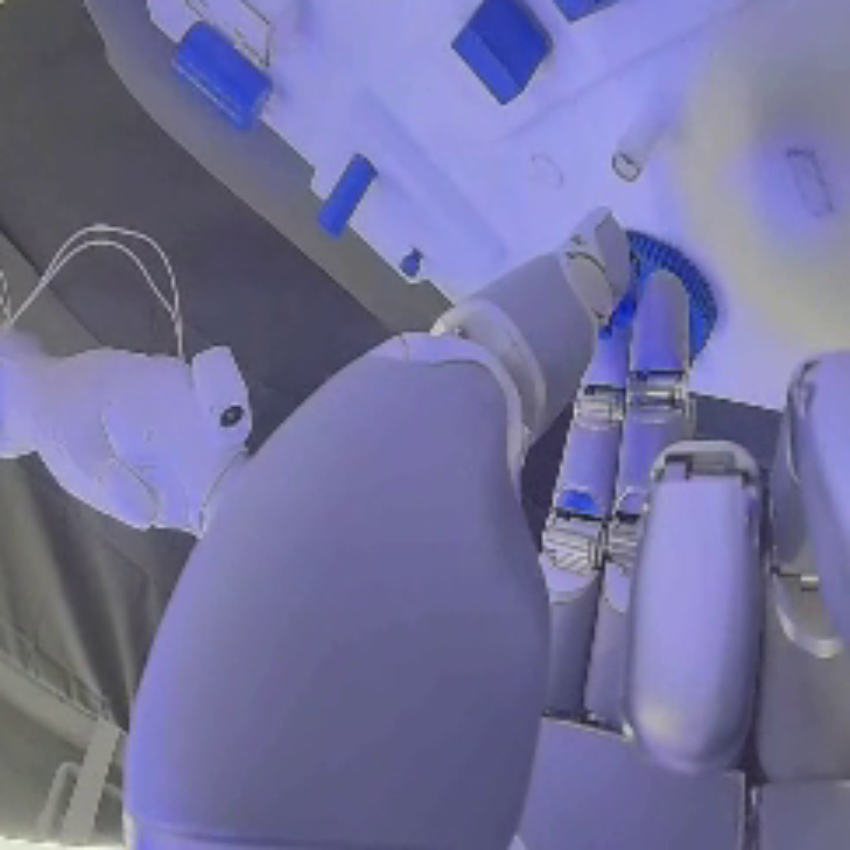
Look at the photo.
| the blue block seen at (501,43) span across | 0.8 inches |
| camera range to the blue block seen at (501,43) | 4.4 inches |
